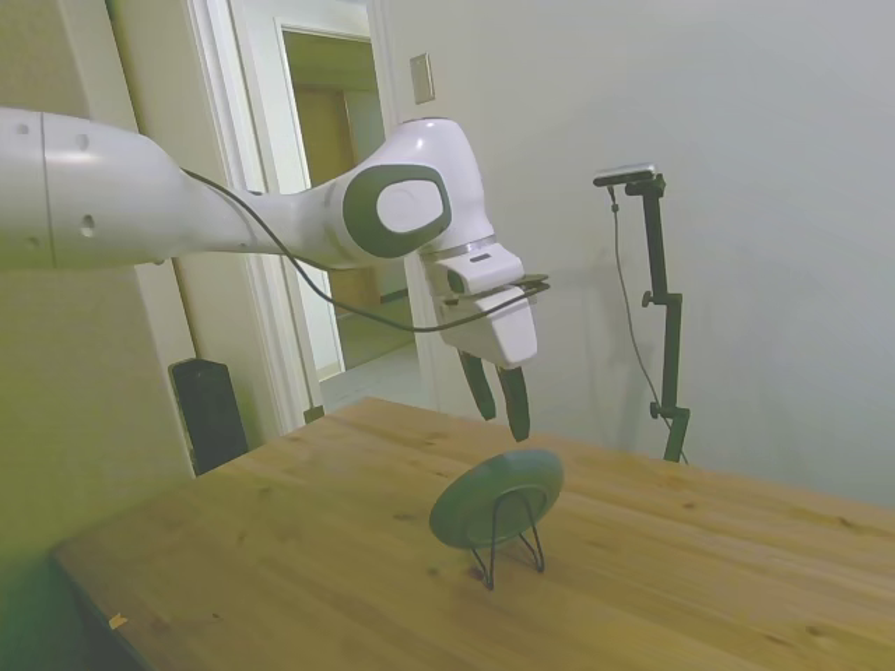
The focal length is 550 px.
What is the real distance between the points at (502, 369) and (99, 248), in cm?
36.8
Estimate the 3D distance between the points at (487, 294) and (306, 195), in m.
0.224
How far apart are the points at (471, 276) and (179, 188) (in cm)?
25.8
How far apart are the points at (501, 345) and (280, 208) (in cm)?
26.8
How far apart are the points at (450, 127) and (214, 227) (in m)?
0.250
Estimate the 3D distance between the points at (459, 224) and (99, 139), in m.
0.312
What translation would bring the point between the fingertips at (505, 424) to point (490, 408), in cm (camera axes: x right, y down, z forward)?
-1.5, -1.3, 3.6
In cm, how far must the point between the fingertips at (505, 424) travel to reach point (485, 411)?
4.1
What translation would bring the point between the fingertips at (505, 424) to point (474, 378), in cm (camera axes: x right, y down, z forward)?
-3.5, -5.3, 2.4
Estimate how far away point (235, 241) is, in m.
0.537
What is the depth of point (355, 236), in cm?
50.3
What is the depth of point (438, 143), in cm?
54.3
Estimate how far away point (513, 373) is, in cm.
57.9
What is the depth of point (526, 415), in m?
0.601
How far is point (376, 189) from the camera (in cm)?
49.1
